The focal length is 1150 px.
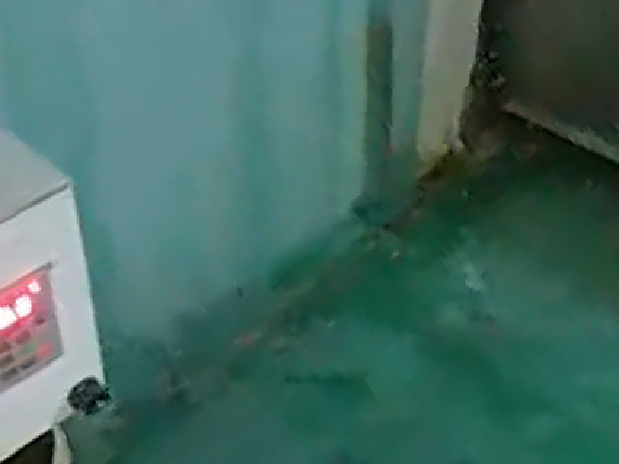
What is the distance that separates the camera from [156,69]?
1.626 m

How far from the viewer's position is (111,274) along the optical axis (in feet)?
5.837

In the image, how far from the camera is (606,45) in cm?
203.6

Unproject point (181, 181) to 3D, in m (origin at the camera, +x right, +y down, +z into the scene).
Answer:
(-0.196, -0.078, 1.770)

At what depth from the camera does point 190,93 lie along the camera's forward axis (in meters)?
1.690

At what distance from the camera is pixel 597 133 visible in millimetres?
2143

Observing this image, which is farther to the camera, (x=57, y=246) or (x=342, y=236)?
(x=342, y=236)

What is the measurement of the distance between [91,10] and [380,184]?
753mm

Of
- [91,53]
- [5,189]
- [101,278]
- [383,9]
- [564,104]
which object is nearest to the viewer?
[5,189]

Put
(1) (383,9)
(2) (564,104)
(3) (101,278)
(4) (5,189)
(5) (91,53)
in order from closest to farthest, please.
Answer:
1. (4) (5,189)
2. (5) (91,53)
3. (3) (101,278)
4. (1) (383,9)
5. (2) (564,104)

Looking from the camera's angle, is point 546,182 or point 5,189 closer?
point 5,189

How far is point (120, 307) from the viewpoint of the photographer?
1859 mm

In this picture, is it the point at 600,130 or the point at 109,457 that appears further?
the point at 600,130

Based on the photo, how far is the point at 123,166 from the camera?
1680 millimetres

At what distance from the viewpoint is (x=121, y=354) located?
1.881m

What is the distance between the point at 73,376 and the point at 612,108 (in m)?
1.473

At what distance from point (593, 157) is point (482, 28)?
0.340 metres

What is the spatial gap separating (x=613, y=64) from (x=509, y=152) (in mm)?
281

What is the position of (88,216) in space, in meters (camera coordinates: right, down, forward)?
(-0.321, -0.024, 1.685)

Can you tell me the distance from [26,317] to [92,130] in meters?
0.836

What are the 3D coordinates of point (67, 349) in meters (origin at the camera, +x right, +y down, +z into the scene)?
(-0.173, 0.084, 0.832)

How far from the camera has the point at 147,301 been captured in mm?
1859

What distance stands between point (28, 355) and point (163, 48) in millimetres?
869
